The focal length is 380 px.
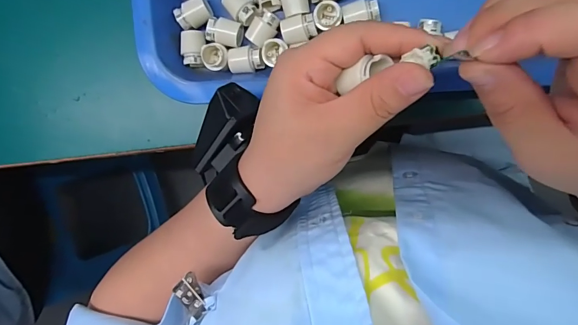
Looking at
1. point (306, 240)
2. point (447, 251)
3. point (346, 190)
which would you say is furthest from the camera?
point (346, 190)

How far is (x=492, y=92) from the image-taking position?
0.151 m

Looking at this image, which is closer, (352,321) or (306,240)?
(352,321)

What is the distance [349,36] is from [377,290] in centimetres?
12.7

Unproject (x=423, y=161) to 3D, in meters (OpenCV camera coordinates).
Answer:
(0.117, -0.001, 0.326)

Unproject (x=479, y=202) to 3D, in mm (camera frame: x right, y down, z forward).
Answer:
(125, 26, 244)

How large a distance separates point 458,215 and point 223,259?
0.518ft

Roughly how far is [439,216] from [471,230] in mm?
20

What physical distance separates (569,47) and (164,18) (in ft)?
0.898

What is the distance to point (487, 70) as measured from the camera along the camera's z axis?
0.475 feet

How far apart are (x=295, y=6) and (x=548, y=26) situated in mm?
199

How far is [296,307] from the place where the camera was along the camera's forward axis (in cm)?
19.1

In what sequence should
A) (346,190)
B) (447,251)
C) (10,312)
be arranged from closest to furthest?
1. (447,251)
2. (346,190)
3. (10,312)

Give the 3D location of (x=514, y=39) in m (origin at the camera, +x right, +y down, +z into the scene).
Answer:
(0.080, -0.043, 0.131)

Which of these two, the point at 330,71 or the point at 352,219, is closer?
the point at 330,71

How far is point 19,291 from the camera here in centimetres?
58.4

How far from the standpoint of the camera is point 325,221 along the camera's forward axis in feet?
0.786

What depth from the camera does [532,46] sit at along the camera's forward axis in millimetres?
129

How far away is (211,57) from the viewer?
310 mm

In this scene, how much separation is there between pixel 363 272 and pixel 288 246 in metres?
0.047

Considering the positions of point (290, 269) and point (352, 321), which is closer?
point (352, 321)

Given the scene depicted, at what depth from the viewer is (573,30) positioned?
0.397 feet

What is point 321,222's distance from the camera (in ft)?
0.786
